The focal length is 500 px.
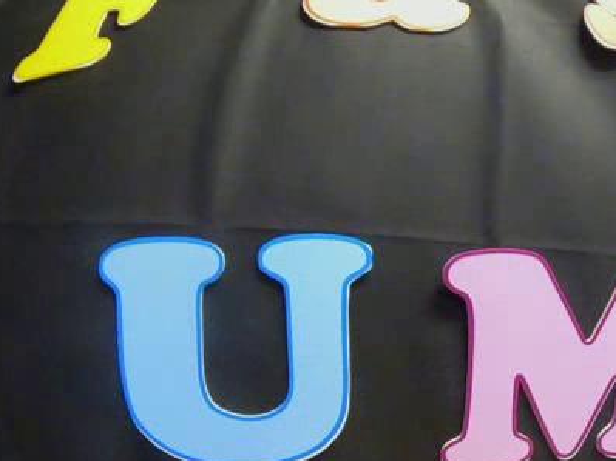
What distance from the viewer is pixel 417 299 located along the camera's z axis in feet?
1.714

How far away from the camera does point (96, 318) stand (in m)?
0.567

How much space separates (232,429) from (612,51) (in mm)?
723

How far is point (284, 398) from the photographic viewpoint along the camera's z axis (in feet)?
1.700

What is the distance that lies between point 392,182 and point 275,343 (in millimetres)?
238

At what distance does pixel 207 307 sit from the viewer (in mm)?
550

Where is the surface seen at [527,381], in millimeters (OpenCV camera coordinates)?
(243, 192, 489)

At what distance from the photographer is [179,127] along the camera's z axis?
585mm

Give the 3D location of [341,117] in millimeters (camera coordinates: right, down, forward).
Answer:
(33, -149, 564)

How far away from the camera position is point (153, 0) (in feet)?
2.046

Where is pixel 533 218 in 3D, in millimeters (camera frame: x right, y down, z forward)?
(250, -22, 514)

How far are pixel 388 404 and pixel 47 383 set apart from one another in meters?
0.455

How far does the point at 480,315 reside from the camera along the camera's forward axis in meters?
0.510

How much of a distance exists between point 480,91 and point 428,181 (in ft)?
0.474

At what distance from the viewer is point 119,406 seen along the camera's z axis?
548 mm

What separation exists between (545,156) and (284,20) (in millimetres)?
383

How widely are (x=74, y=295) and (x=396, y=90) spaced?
0.476 m

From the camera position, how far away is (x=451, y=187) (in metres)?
0.533
